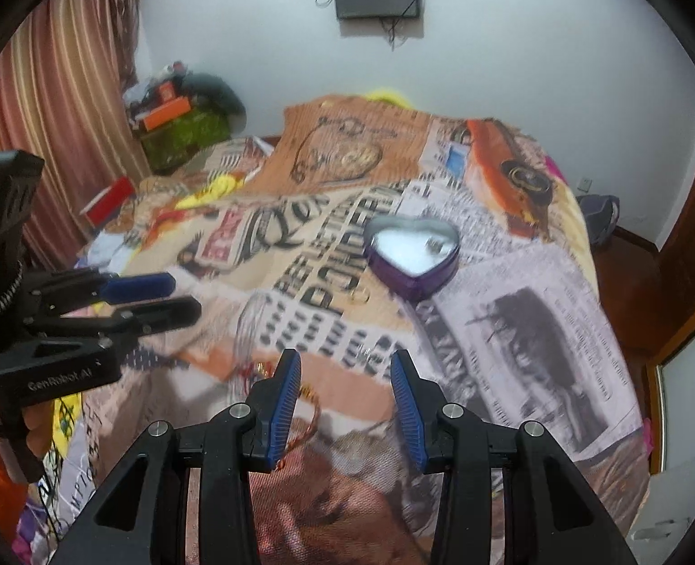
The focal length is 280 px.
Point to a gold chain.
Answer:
[307,390]

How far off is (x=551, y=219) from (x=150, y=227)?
42.11 inches

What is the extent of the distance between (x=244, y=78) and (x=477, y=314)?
5.911 ft

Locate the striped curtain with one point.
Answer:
(57, 104)

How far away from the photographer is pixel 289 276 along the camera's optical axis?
0.265m

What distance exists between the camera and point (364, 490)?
0.118m

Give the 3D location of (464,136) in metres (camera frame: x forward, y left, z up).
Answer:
(0.660, -0.331, 0.413)

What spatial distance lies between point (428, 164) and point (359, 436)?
1.685 feet

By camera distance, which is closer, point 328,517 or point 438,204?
point 328,517

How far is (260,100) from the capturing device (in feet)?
4.532

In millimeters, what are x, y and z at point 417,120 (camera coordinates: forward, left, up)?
(702, -205, 473)

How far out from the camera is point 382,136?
0.603 meters

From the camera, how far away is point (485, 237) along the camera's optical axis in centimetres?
30.7

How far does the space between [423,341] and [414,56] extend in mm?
1416

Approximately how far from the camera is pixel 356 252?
307 mm

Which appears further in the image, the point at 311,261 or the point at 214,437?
the point at 311,261

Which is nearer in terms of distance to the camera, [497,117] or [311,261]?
[311,261]

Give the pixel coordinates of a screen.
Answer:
(376, 5)

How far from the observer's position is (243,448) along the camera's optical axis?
6.4cm

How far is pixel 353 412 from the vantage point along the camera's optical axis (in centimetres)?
16.8
